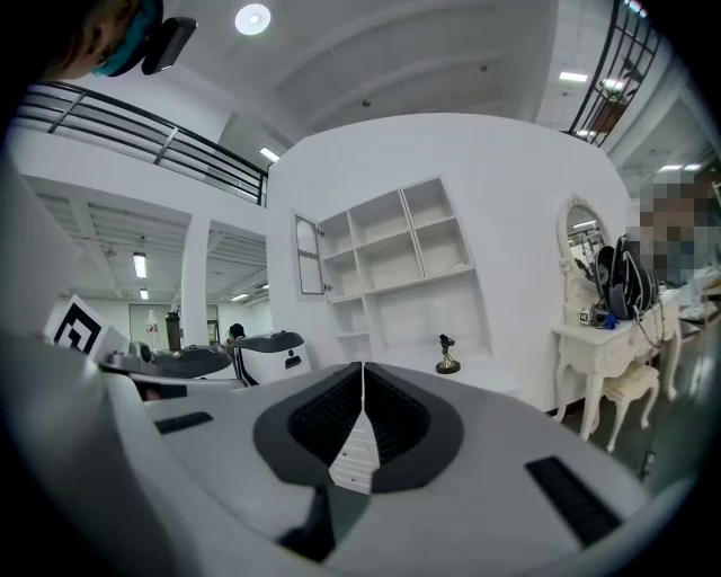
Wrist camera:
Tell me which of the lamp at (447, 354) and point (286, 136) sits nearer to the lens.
I'd say the lamp at (447, 354).
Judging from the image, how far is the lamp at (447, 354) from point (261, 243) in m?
3.01 metres
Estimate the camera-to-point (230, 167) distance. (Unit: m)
Roughly 2.07 metres from the viewpoint.
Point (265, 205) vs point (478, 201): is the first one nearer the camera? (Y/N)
N
